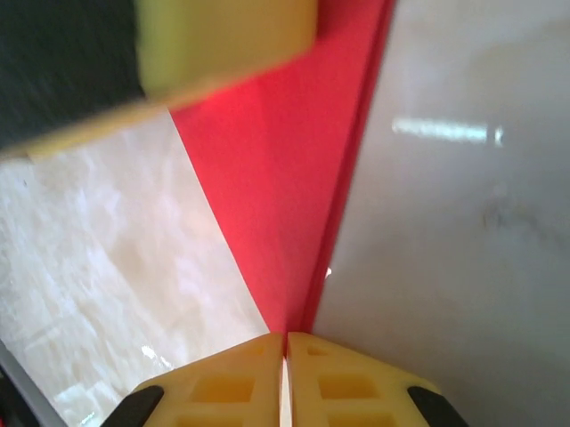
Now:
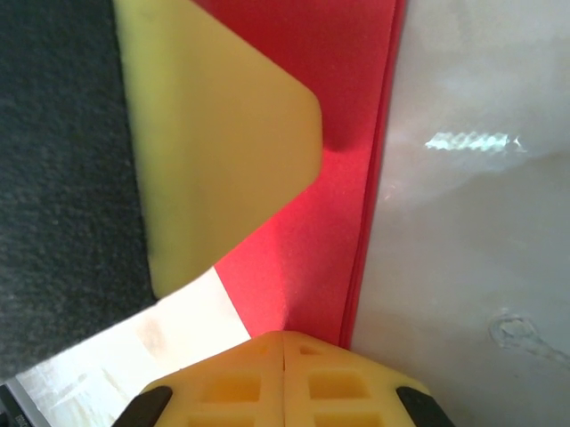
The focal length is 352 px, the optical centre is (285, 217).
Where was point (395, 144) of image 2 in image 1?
[408, 18]
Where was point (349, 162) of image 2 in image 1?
[355, 42]
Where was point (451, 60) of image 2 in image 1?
out of view
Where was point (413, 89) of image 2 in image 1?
out of view
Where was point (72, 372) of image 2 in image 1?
[44, 307]
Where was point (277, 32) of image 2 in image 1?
out of view
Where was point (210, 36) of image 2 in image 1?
out of view
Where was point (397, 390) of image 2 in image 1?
on the gripper
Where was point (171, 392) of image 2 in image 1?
on the gripper
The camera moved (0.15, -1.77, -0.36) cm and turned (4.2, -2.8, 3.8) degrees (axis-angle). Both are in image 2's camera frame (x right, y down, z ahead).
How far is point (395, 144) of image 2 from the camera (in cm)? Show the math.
In image 1: (408, 18)
Lens distortion: small
Corrected for the turn = (408, 18) rotated by (-4.2, 2.8, -3.8) degrees = (410, 40)
Parallax in y = 40 − 144 = -104 px
Pixels from centre = 40 − 217 = -177 px
Depth = (focal length × move down − pixels from centre × move ahead) ÷ parallax = (352 × (-1.77) − (-177) × (-0.36)) ÷ (-104) = (-623.04 − 63.72) ÷ (-104) = -686.76 ÷ (-104) = 6.6 cm
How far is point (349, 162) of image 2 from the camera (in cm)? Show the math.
In image 1: (355, 42)
Lens distortion: small
Corrected for the turn = (355, 42) rotated by (-4.2, 2.8, -3.8) degrees = (360, 67)
Parallax in y = 67 − 162 = -95 px
Pixels from centre = 67 − 217 = -150 px
Depth = (focal length × move down − pixels from centre × move ahead) ÷ parallax = (352 × (-1.77) − (-150) × (-0.36)) ÷ (-95) = (-623.04 − 54) ÷ (-95) = -677.04 ÷ (-95) = 7.1 cm
